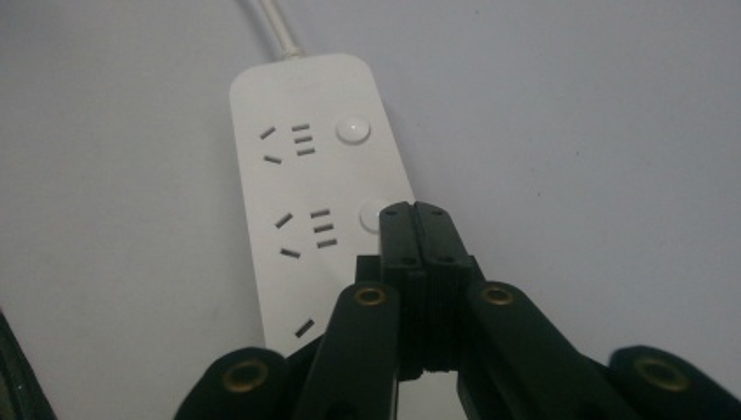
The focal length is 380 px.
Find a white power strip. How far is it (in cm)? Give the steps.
Position in the image: (315, 175)
Endpoints: (242, 182), (401, 158)
Size in the image = √((401 - 242)² + (182 - 158)²) = 161 px
Physical size ≈ 6.7 cm
Depth = focal length · physical size / size in the image = 380 · 6.7 / 161 = 15.8 cm
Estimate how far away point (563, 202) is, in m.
0.196
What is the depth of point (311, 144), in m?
0.163
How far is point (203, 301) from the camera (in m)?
0.164
